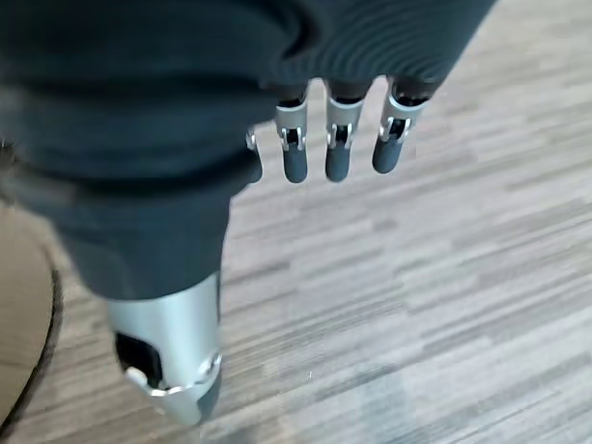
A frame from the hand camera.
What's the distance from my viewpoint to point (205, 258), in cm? About 9.3 cm from the camera.
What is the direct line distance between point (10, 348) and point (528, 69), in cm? I'd say 154.1 cm.
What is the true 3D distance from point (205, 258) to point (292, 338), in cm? About 54.9 cm, straight-line.
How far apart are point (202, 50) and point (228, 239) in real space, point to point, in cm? The distance is about 67.4 cm.
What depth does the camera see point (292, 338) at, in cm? Depth: 59.6 cm.
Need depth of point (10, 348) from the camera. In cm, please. 45.9 cm.
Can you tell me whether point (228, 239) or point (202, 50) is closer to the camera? Point (202, 50), by the look of it.
